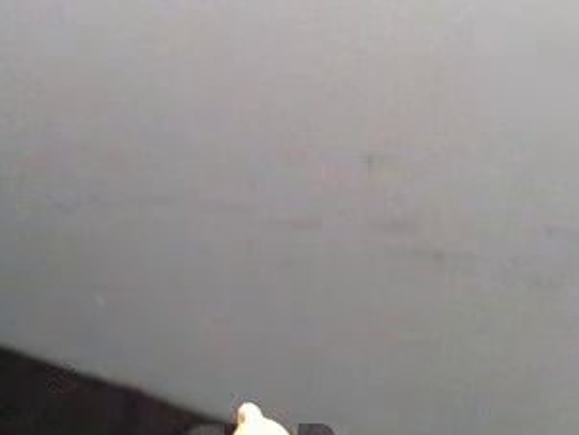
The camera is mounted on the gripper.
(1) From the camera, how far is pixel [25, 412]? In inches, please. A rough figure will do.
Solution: 24 inches.
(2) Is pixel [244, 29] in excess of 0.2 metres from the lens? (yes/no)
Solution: Yes.
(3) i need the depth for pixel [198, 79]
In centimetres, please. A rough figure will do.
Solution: 52 centimetres.
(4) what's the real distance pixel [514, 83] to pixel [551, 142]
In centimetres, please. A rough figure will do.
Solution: 4 centimetres.
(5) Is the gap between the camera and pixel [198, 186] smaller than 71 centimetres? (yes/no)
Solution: Yes.
